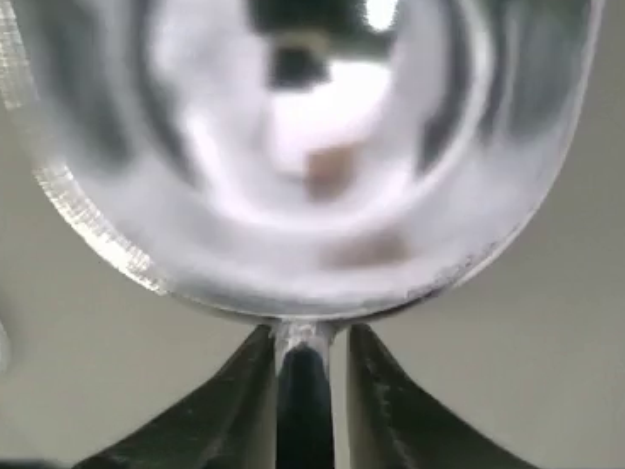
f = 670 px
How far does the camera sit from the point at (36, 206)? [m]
0.138 meters from the camera.

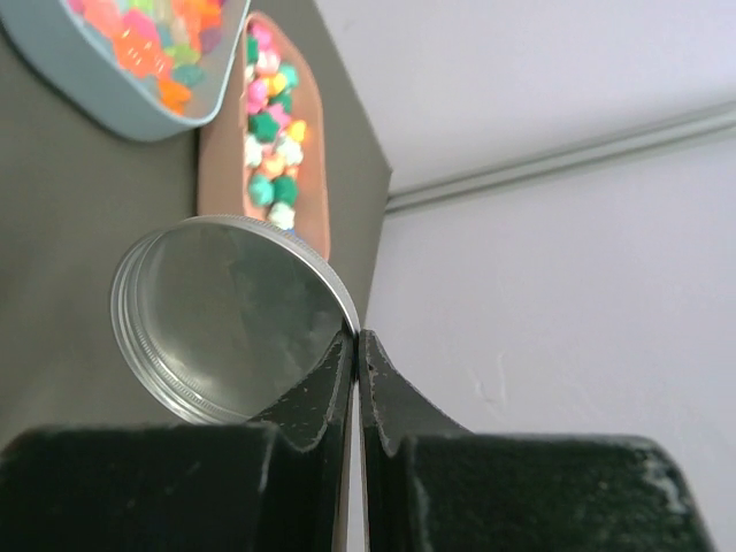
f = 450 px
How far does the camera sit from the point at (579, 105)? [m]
0.569 meters from the camera.

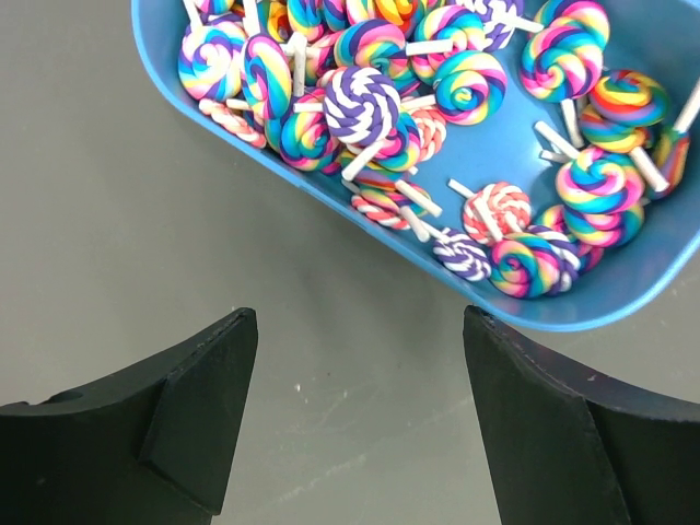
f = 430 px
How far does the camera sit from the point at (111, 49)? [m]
0.185 meters from the camera.

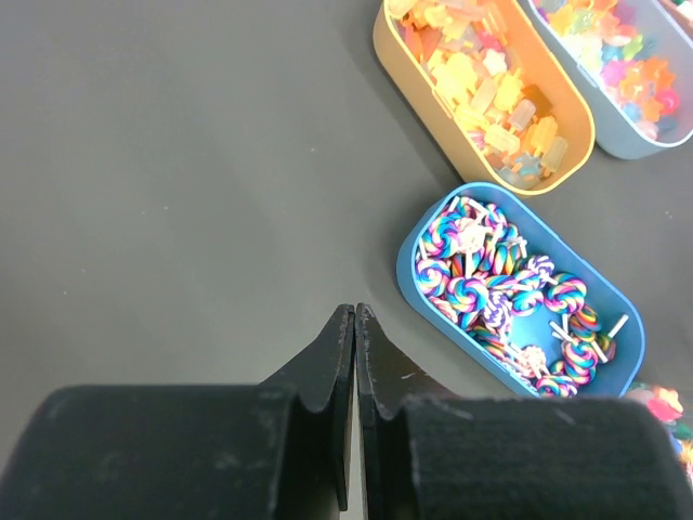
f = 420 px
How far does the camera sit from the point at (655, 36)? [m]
0.359 meters from the camera.

